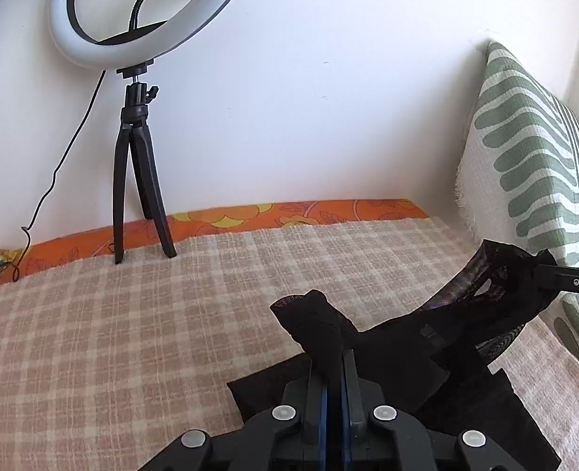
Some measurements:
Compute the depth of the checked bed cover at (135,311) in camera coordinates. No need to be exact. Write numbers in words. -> twenty-six centimetres
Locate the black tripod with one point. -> (140,151)
